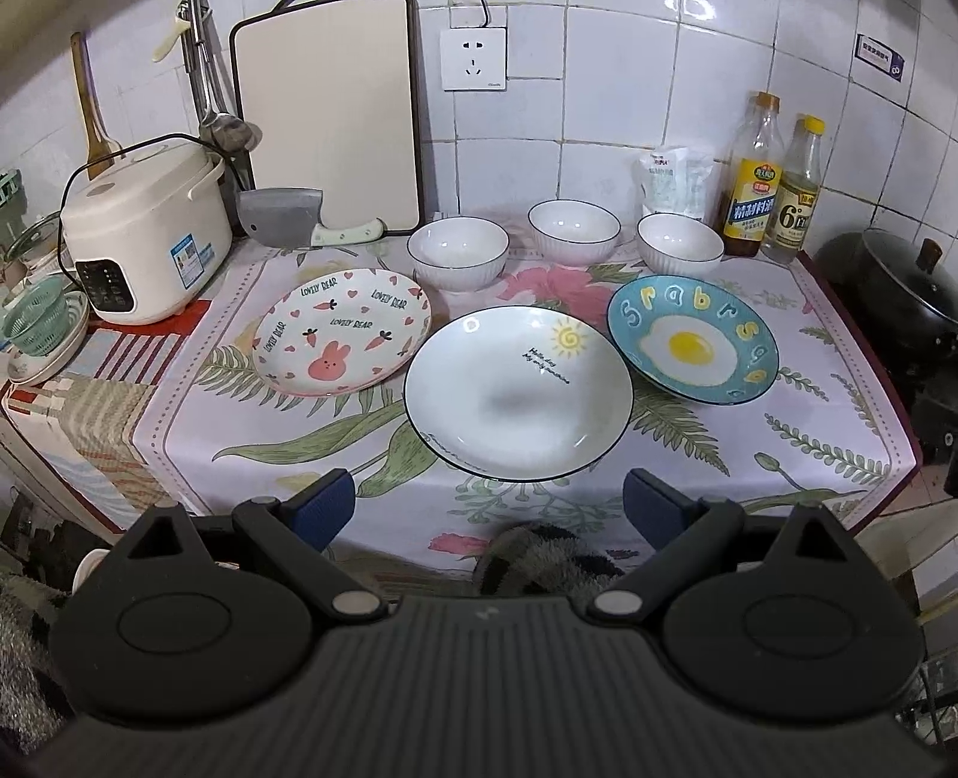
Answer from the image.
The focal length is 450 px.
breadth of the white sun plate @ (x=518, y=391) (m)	0.204
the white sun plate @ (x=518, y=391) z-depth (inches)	16.8
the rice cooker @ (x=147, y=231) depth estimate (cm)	42.9
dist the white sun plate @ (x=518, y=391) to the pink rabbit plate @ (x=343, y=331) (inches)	8.4
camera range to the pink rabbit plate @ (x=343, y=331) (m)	0.490
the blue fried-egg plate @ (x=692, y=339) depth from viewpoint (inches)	18.5
